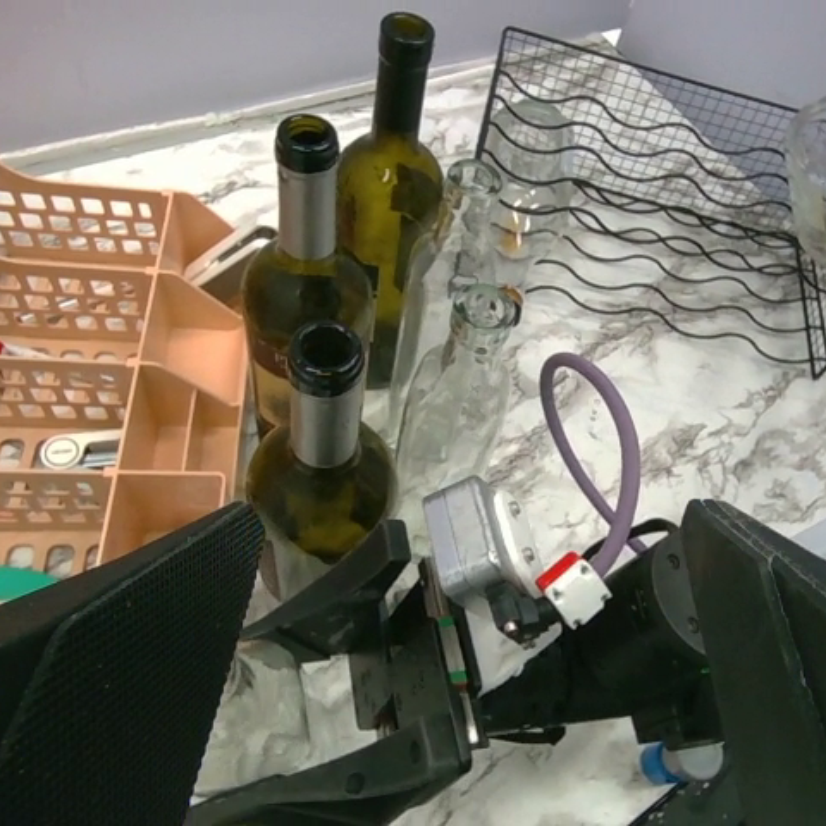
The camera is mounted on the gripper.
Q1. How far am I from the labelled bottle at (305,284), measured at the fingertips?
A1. about 28.0 cm

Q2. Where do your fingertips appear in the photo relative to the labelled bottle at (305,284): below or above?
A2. below

